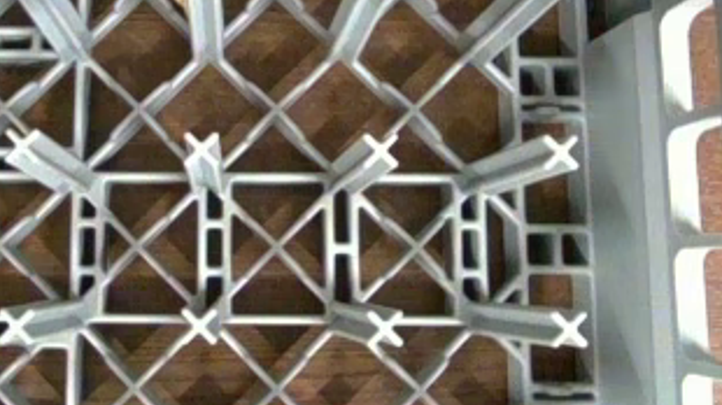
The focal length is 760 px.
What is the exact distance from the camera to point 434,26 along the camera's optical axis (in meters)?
0.32

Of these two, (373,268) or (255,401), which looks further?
(373,268)

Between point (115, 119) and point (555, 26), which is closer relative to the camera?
point (115, 119)

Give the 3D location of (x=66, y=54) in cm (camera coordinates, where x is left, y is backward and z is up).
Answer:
(11.6, -28.2, 5.8)

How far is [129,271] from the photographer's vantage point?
0.29 m

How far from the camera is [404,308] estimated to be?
0.31 m

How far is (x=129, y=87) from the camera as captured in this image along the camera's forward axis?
0.30 m

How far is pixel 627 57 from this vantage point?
0.965 ft

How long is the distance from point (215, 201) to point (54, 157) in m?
0.08

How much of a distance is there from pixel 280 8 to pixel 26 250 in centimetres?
14.5

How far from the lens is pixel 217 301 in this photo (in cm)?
28.7

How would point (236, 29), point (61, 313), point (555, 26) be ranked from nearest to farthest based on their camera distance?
point (61, 313)
point (236, 29)
point (555, 26)

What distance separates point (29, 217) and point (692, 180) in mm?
238

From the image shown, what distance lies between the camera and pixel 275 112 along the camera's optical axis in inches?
11.63

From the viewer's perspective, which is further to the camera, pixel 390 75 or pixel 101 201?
pixel 390 75

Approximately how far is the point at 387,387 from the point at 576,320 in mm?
99

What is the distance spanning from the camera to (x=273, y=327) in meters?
0.30

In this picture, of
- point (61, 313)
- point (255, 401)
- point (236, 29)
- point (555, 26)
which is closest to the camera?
point (61, 313)

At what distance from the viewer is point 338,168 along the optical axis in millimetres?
284

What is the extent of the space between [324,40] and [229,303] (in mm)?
113

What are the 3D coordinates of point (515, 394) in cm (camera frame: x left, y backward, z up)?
(-5.9, -31.3, -7.5)

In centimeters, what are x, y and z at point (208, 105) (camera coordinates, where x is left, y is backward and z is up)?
(6.3, -30.6, 4.0)

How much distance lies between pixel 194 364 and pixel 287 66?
0.13 m
